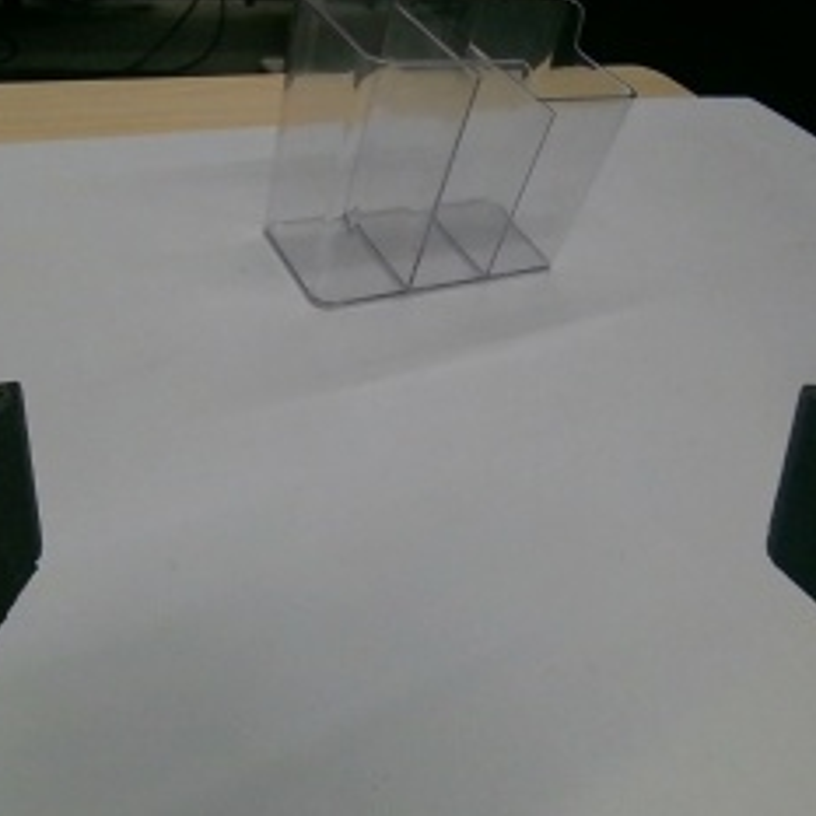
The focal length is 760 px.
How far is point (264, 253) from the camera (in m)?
0.32
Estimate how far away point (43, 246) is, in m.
0.30
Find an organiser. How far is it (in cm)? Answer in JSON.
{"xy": [436, 148], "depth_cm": 27.4}
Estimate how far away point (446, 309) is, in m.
0.32
